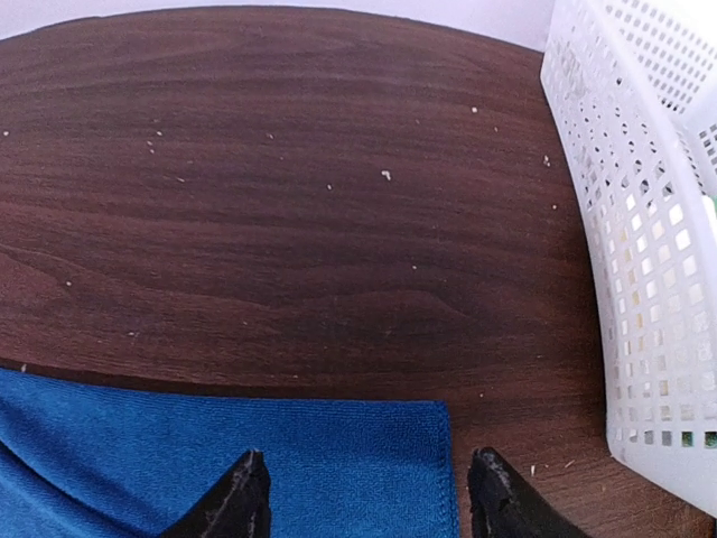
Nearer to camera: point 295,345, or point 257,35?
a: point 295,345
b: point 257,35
a: point 295,345
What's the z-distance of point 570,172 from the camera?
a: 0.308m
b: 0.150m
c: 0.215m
c: 0.215m
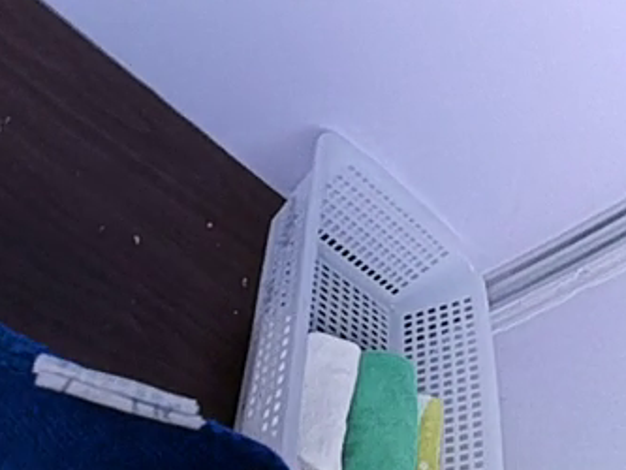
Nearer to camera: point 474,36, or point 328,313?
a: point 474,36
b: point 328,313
a: point 474,36
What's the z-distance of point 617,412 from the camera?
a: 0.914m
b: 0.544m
b: 0.544m
